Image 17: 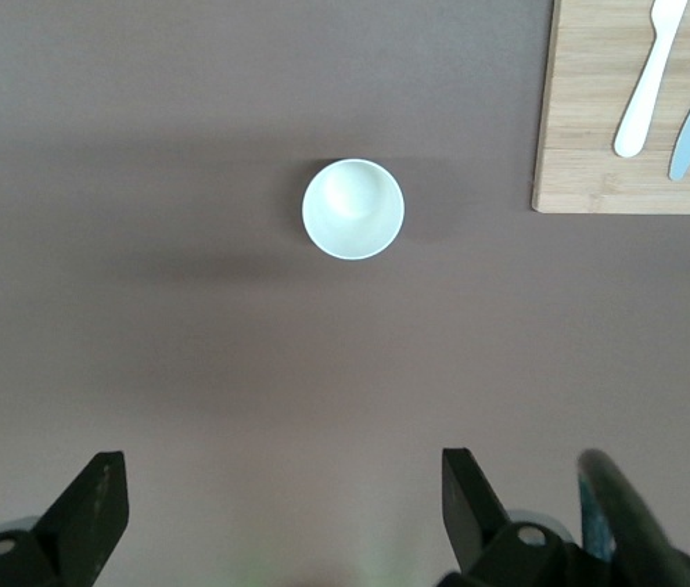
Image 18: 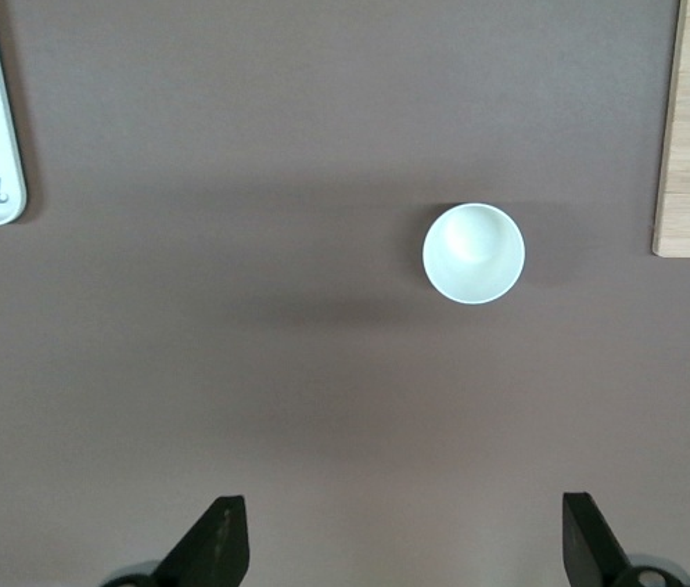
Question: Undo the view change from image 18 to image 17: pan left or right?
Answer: left

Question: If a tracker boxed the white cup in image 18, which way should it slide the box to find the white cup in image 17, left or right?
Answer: left

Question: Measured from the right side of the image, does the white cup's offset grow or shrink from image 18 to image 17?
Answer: grow

